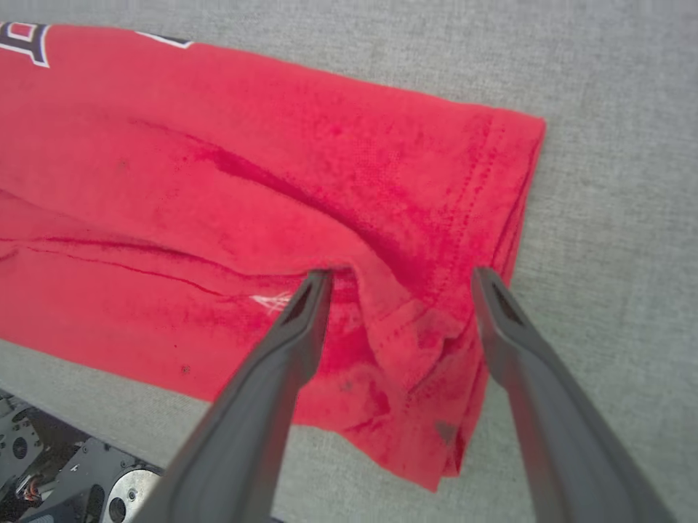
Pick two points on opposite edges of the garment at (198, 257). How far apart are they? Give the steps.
True span ~ 14.7 cm
Opposite edges: (169, 388), (245, 53)
Span in pixels = sqrt((245 - 169)**2 + (388 - 53)**2) = 344 px
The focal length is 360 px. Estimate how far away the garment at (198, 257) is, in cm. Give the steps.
Distance from the camera = focal length * true span / span in pixels = 360 * 14.7 / 344 = 15.4 cm
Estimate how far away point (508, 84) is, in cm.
13.5
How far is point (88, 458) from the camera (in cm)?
41.4
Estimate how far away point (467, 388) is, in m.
0.127
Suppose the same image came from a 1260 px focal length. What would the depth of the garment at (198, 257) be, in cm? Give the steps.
Distance from the camera = focal length * true span / span in pixels = 1260 * 14.7 / 344 = 53.8 cm
